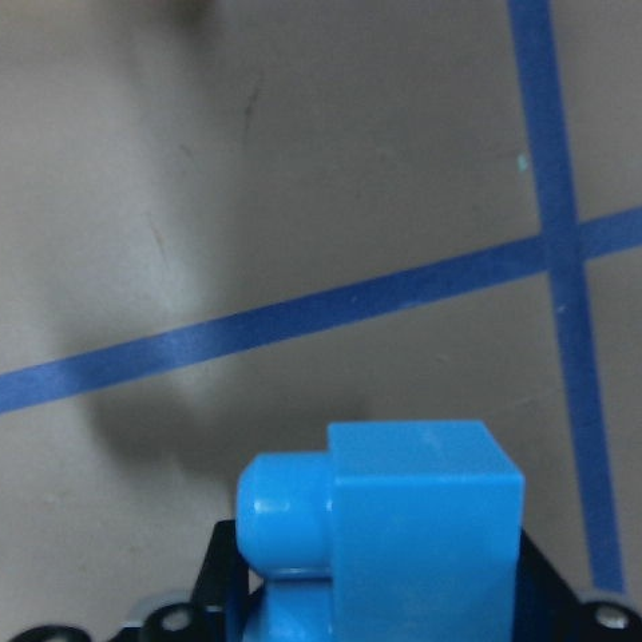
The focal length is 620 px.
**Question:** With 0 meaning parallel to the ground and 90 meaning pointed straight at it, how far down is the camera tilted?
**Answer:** 77°

